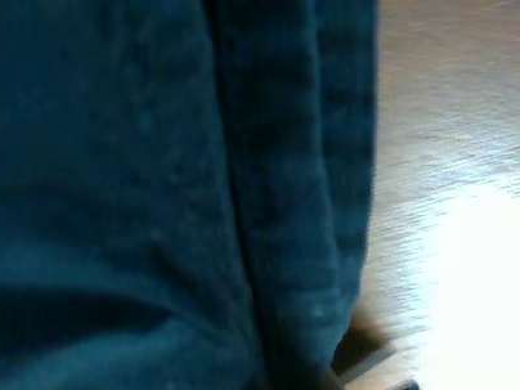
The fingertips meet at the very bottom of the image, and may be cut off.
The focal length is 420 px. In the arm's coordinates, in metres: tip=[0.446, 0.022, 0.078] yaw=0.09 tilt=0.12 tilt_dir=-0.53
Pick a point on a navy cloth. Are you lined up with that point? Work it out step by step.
Navy cloth: pixel (130, 137)
Spot straight below the gripper: (271, 215)
Offset right in the picture ≈ -0.050 m
Offset up in the picture ≈ 0.034 m
Picture right, in the arm's axes = (cos(yaw), sin(yaw)) = (cos(0.09), sin(0.09)) = (0.996, 0.090)
Picture up, in the arm's axes = (-sin(yaw), cos(yaw)) = (-0.090, 0.996)
Move = offset right × picture right + offset up × picture up = -0.050 × (0.996, 0.090) + 0.034 × (-0.090, 0.996) = (-0.053, 0.029) m
Target = tip + move = (0.446, 0.022) + (-0.053, 0.029) = (0.393, 0.051) m
Distance to move = √((-0.053)² + 0.029²) = 0.060 m
Lined up (within 0.02 m)? 0.060 ≥ 0.02, so no
